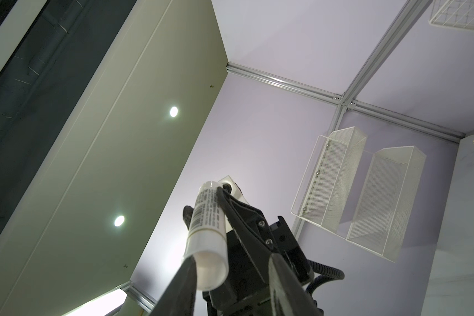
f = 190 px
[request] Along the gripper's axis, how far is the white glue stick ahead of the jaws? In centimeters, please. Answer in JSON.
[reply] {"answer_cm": 1}
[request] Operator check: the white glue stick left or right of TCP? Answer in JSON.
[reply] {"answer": "left"}
